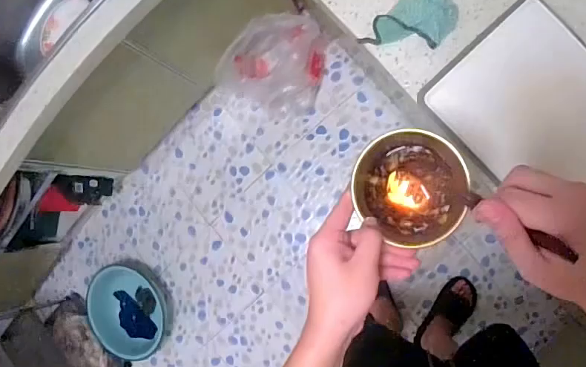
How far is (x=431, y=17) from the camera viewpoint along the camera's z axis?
66.0cm

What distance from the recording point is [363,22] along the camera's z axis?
2.321 ft

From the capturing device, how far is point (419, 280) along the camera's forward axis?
1409 mm

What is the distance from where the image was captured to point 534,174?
11.91 inches

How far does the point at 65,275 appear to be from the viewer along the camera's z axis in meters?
1.673

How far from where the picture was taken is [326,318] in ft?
1.308

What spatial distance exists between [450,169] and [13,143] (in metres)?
0.872

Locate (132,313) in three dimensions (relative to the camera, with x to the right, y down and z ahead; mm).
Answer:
(-601, 460, 1563)

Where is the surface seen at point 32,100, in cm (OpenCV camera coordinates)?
(-55.1, -17.6, 83.8)

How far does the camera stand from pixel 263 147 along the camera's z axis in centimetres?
153.2

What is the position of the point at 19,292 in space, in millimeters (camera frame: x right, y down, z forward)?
(-1060, 382, 1487)

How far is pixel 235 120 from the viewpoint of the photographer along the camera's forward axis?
1.575 meters

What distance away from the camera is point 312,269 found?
1.390 ft
